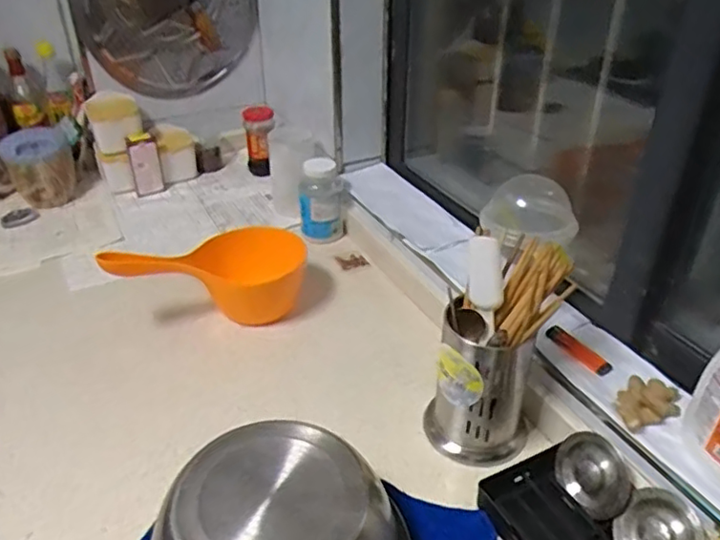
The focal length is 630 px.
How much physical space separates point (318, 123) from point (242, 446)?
0.740m

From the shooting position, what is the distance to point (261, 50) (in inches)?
57.57

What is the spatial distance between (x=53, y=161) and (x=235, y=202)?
13.74 inches

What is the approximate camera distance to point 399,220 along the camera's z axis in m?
1.026

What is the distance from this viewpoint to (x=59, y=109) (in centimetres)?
145.4

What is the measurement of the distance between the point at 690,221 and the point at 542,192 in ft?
0.533

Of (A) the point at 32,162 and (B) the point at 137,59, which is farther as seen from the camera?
(B) the point at 137,59

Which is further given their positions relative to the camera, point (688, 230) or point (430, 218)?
point (430, 218)

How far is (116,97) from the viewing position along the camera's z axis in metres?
1.253

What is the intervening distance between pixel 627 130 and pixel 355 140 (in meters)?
0.486

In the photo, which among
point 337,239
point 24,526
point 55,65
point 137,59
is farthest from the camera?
point 55,65

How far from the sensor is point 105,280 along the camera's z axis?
99.4 centimetres

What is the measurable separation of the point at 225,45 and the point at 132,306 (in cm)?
67.1

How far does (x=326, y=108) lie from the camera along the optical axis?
116.9 cm

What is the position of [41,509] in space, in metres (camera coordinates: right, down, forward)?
(-0.344, 0.259, 0.676)

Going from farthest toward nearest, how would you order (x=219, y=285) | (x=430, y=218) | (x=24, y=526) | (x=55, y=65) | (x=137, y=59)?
(x=55, y=65)
(x=137, y=59)
(x=430, y=218)
(x=219, y=285)
(x=24, y=526)

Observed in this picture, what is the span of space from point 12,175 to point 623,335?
3.614 ft

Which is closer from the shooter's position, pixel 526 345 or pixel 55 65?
pixel 526 345

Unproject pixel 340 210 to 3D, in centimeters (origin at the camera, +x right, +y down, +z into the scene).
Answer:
(-3.5, -10.5, 110.4)

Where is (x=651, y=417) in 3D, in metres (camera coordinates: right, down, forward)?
(0.307, 0.155, 0.657)

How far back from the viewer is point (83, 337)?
0.954 meters

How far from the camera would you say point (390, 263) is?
1034mm

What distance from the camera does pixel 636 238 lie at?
0.702 m
